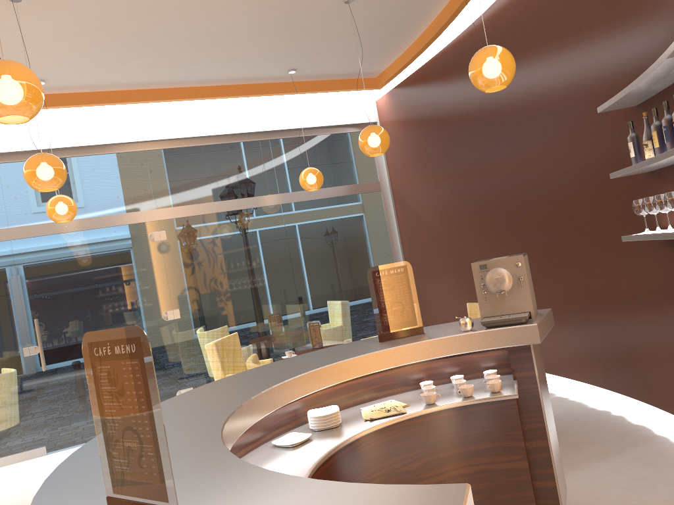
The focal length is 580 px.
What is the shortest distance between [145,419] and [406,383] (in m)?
2.11

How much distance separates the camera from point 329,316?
318 inches

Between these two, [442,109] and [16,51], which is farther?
[442,109]

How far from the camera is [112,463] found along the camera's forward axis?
1292 mm

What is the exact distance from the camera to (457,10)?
5851 millimetres

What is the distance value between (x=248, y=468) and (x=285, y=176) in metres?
6.76

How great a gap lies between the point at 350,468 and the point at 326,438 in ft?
0.54

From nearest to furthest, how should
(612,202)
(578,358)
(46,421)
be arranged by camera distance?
(612,202) → (578,358) → (46,421)

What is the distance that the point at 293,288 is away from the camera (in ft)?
26.0

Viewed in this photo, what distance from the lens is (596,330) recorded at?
498 cm

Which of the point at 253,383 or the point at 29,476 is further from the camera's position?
the point at 29,476

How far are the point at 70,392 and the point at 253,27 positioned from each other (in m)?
4.60

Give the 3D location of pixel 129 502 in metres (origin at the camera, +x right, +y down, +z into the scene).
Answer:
(-0.45, 0.54, 1.26)

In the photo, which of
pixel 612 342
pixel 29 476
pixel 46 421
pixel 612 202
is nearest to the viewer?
pixel 612 202

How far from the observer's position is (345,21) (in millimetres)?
5991

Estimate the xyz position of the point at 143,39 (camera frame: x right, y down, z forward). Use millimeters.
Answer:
(-1845, -2034, 5575)

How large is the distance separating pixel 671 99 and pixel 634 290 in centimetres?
151

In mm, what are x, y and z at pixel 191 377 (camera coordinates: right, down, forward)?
(-1830, 1565, 7325)

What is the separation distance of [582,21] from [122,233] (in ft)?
18.0

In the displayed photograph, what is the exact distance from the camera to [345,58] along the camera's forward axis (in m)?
7.10

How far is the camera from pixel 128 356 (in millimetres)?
1220

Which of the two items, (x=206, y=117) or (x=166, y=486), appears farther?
(x=206, y=117)

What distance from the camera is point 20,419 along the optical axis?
21.7 feet
